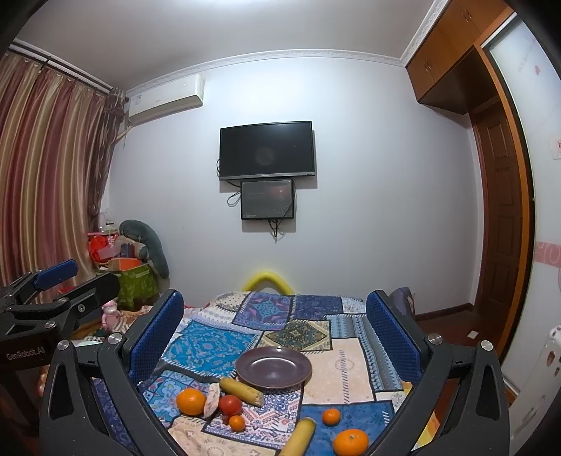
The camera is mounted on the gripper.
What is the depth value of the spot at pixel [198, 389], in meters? 0.393
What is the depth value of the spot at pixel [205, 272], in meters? 1.717
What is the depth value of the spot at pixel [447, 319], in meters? 1.450
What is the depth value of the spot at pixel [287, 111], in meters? 1.560
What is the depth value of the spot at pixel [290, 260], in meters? 1.637
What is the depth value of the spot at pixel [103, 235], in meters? 1.576
